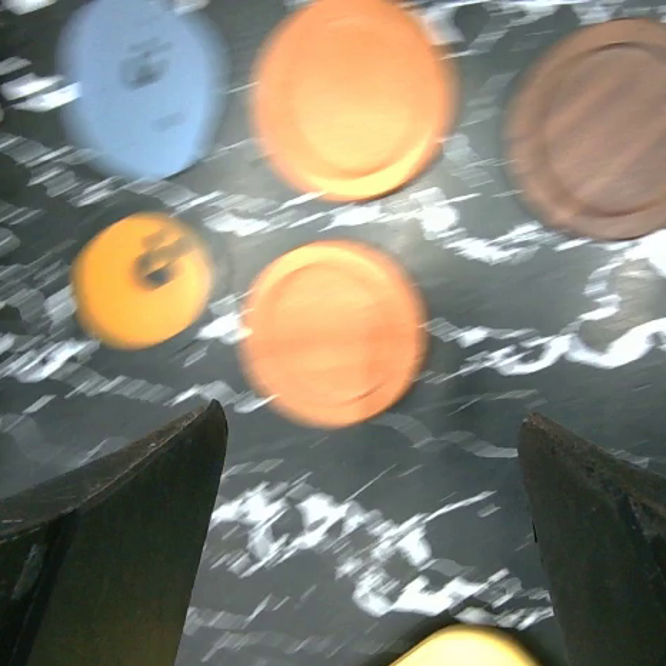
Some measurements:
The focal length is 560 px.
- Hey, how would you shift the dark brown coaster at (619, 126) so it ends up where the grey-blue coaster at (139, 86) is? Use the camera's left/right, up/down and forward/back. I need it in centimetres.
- left 21.7 centimeters, up 3.5 centimeters, forward 3.9 centimeters
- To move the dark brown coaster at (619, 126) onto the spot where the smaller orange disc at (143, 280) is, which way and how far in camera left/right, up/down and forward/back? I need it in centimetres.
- left 22.2 centimeters, down 5.8 centimeters, forward 5.8 centimeters
